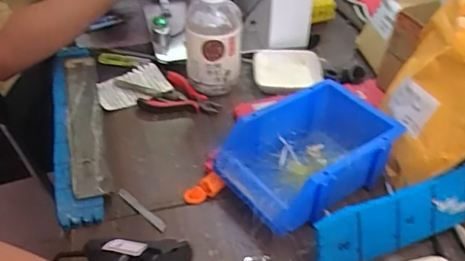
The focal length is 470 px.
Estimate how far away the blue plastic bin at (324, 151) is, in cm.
53.7
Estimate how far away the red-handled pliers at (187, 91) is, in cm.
67.9
